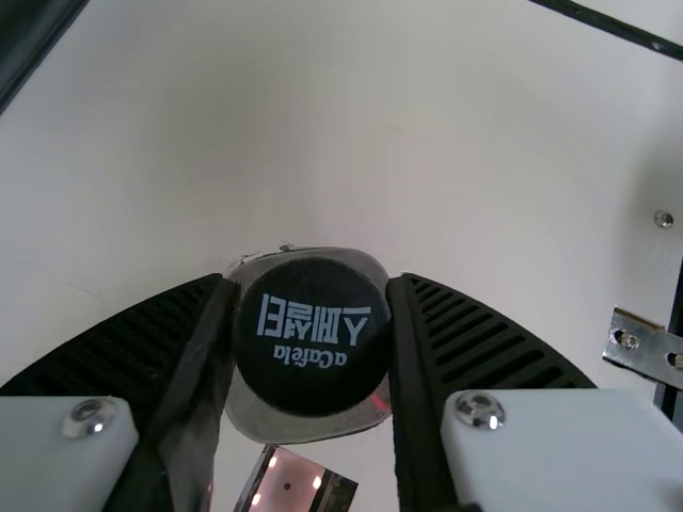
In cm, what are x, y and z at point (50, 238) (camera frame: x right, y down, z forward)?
(-17.7, -0.7, 25.1)

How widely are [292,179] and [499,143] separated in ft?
0.50

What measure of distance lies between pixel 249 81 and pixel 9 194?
167 millimetres

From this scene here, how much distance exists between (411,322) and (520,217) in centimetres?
22.0

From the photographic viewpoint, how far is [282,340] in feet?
0.33

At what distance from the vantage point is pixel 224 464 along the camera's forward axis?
233mm

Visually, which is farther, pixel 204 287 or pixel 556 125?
pixel 556 125

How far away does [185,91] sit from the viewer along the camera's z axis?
28.2 centimetres

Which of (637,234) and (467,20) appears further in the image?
(467,20)

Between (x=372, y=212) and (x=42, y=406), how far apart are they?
0.23 meters

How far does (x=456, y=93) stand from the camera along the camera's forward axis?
30.5 centimetres

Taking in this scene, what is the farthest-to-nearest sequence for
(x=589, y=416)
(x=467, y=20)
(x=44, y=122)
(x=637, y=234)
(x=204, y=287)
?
(x=467, y=20) → (x=637, y=234) → (x=44, y=122) → (x=204, y=287) → (x=589, y=416)

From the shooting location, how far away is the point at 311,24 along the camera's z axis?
1.001 feet

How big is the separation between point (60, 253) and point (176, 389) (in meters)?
0.22

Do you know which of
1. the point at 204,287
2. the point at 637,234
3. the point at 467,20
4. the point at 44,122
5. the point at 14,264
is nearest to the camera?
the point at 204,287

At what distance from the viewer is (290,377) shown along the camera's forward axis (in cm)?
9.9

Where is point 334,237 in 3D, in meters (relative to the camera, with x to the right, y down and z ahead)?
(-0.005, -0.008, 0.270)

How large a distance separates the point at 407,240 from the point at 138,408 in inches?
8.67

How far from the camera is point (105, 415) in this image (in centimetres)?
6.5

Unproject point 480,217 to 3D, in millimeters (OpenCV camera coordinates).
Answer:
(95, -22, 285)

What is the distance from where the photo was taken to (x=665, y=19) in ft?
1.13

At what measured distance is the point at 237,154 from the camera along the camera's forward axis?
0.28 m

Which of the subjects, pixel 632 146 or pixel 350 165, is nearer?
pixel 350 165
